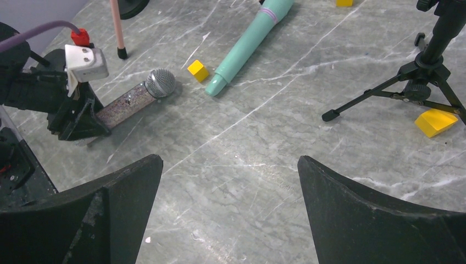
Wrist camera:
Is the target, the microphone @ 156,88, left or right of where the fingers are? Left
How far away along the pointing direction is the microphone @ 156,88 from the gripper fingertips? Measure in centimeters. 24.6 centimeters
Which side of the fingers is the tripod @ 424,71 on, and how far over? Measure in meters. Right 0.195 meters
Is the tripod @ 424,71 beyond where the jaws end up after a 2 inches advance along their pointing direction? Yes
